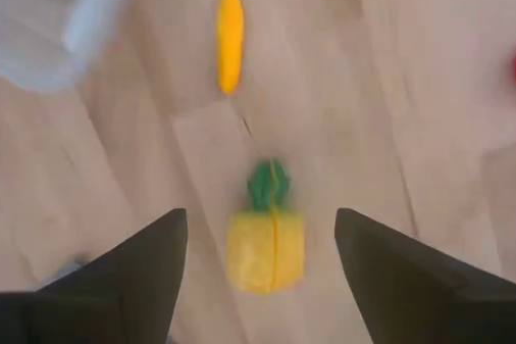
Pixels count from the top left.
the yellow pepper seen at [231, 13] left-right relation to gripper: left
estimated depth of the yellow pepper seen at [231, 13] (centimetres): 18.6
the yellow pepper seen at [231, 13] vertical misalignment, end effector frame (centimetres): 6.9 up
